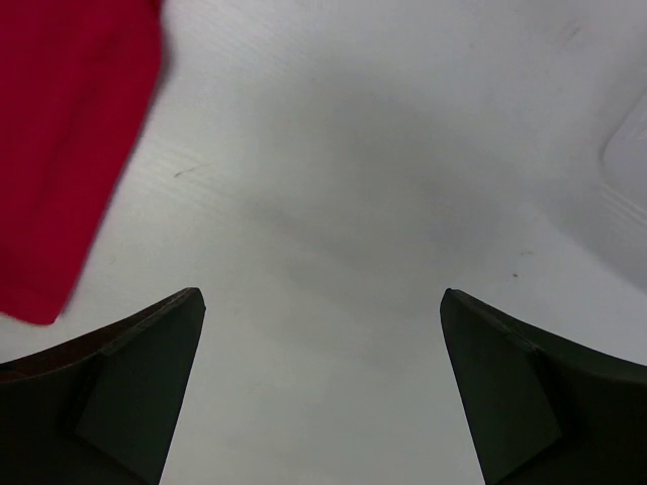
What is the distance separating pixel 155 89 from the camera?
0.663 feet

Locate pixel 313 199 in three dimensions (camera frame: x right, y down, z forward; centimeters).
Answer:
(-0.3, -2.4, 22.9)

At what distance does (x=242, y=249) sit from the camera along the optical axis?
0.779ft

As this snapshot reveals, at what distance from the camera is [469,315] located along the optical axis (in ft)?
0.390

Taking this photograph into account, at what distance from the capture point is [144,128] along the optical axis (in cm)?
20.9

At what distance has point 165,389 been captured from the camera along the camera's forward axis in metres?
0.115

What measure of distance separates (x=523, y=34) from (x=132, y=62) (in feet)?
0.647

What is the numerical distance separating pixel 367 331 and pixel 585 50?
203mm

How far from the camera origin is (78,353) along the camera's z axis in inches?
3.35

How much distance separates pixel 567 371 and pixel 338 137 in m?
0.170

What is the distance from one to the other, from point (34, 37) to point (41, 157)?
0.057m

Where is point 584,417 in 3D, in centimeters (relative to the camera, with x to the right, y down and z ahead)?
(4.5, 3.0, 6.6)

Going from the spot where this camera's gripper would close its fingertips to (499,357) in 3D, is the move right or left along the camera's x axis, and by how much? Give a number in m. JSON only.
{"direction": "right", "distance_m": 0.045}

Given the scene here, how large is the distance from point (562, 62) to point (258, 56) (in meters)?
0.161

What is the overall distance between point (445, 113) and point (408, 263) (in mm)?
90

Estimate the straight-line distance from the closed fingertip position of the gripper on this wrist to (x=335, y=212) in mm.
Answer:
92

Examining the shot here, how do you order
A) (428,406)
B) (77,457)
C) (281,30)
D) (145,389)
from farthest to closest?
(428,406) > (281,30) > (145,389) > (77,457)

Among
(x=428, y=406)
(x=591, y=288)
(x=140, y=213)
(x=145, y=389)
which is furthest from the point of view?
(x=428, y=406)

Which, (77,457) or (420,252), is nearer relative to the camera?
(77,457)

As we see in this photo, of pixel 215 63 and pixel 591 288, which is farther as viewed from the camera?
pixel 591 288

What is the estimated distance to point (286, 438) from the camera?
0.970 feet

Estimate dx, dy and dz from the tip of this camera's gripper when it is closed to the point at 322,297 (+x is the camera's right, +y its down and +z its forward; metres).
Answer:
(0.002, 0.015, 0.104)

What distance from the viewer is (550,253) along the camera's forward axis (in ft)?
0.825

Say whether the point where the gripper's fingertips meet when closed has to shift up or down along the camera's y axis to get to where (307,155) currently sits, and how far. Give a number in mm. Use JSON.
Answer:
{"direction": "up", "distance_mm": 68}

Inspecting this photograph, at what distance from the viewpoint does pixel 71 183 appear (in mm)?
212

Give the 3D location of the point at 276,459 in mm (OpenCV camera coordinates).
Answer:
(-33, 168, 303)

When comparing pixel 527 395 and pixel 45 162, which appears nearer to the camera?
pixel 527 395
